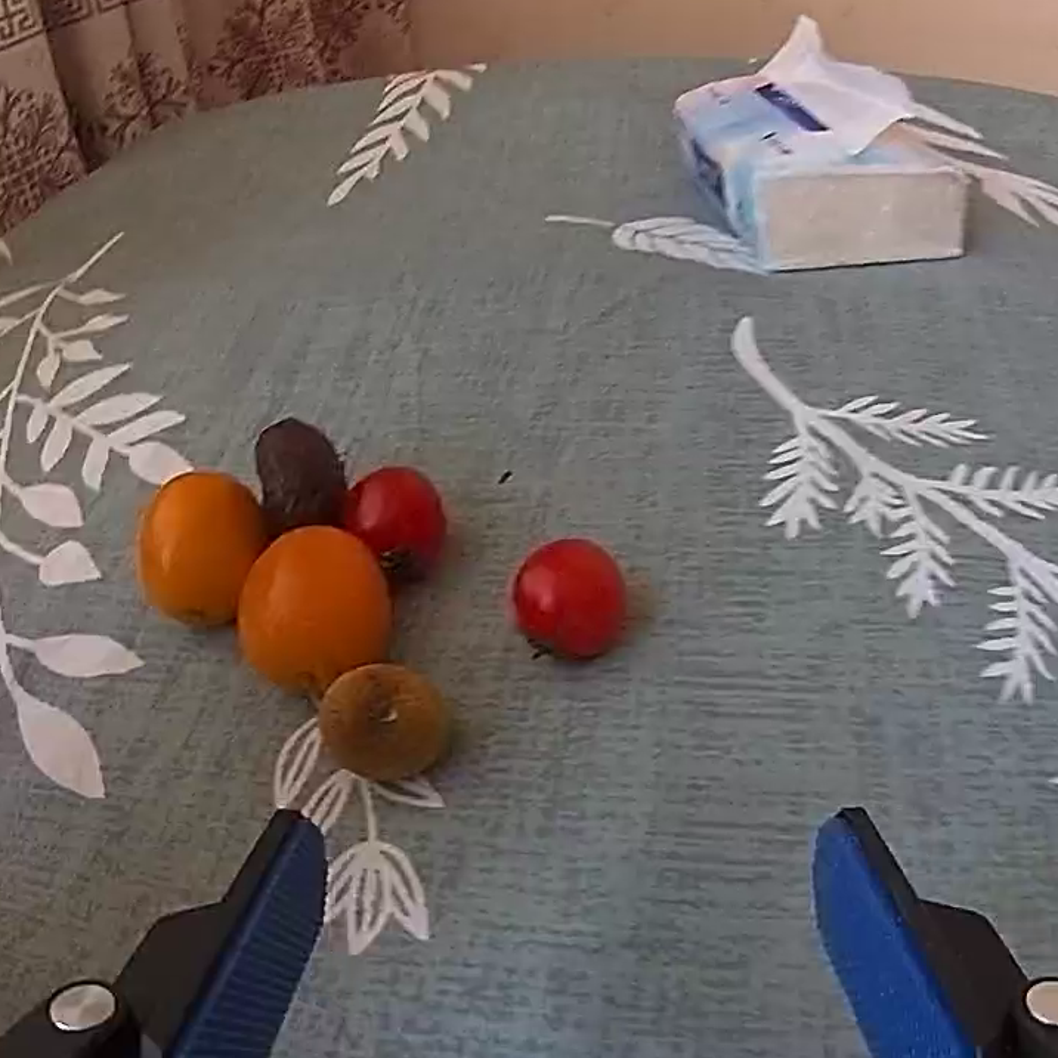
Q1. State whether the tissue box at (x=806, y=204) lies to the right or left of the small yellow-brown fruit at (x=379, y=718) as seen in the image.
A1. right

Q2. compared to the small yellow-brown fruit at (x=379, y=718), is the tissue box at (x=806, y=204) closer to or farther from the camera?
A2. farther

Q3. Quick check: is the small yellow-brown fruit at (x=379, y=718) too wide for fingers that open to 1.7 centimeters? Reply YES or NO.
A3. YES

